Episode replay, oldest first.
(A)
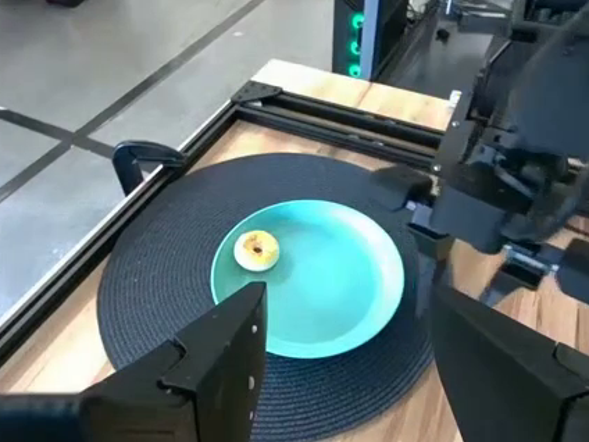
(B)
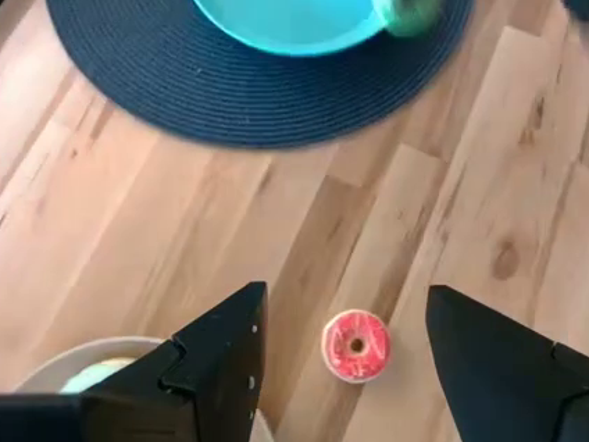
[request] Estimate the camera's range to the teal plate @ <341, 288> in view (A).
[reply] It's 19.1 in away.
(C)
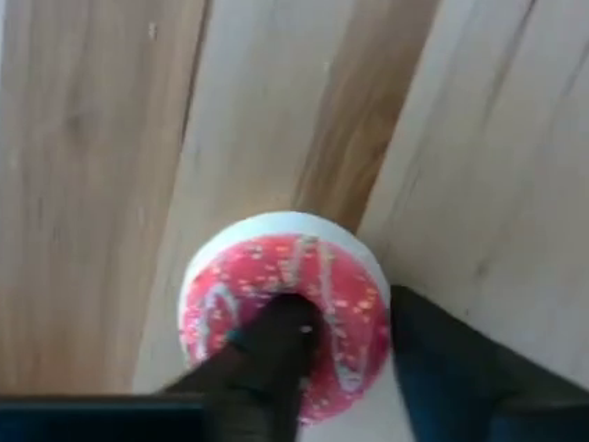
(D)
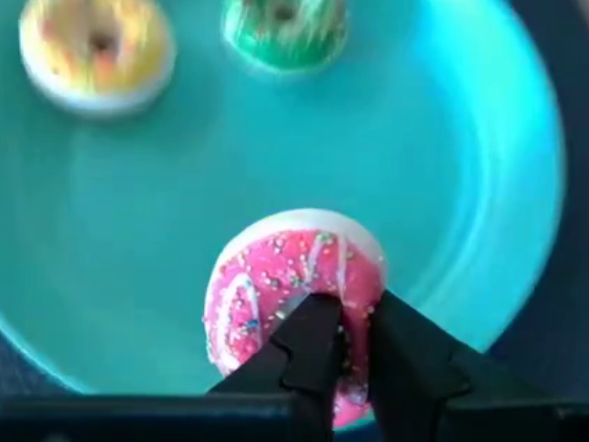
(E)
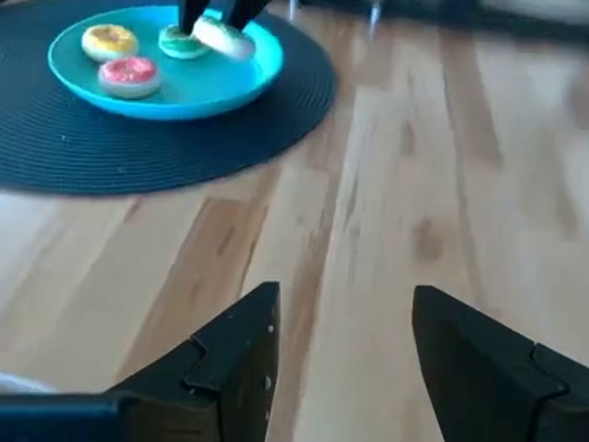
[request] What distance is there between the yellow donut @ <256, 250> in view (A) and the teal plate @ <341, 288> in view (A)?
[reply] approx 4.1 in
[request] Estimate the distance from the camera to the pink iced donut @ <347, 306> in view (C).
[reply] Depth: 3.6 in.
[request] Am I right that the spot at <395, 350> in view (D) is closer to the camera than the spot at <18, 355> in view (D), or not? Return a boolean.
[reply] True
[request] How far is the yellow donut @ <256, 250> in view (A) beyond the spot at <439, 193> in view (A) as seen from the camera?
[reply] About 8.5 in further away.
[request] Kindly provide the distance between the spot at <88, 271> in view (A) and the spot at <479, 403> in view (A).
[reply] Best guess: 20.4 in.
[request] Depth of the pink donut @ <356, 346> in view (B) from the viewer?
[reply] I'd say 12.3 in.
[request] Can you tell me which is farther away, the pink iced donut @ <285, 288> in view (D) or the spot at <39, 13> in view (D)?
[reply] It would be the spot at <39, 13> in view (D).
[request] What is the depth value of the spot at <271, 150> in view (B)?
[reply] Somewhere near 14.4 in.
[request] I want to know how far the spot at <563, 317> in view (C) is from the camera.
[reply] I'd say 4.2 in.
